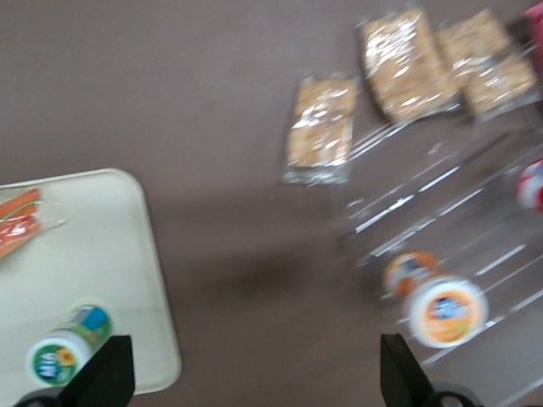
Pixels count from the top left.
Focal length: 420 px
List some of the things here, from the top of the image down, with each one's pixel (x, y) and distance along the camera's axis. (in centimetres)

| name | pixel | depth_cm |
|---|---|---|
| packaged sandwich | [406, 73] | 42.2 |
| packaged sandwich | [493, 76] | 41.2 |
| packaged sandwich | [319, 140] | 42.1 |
| orange labeled bottle | [441, 309] | 31.6 |

